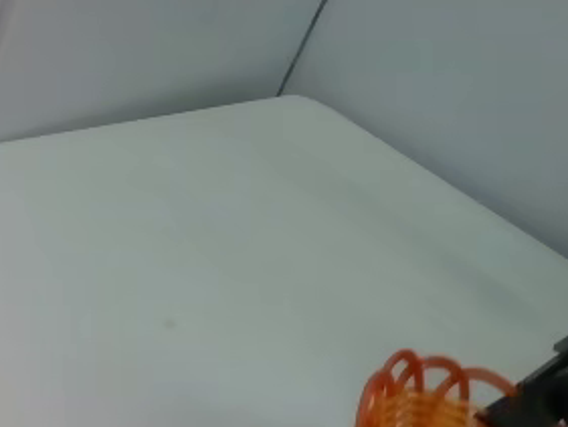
Distance of the spot at (3,136) relative to the spot at (49,57) in cm? Tell me briefly.

Estimated: 4.8 centimeters.

Distance of the spot at (480,130) relative to the spot at (168,407) in cm? Tell me briefly.

Estimated: 46.2 centimeters.

Distance of the spot at (27,314) relative to the spot at (494,37) in cm? Tell me briefly.

Estimated: 47.6 centimeters.

Can you tell if the spot at (168,407) is closer to the camera than the spot at (3,136)?

Yep

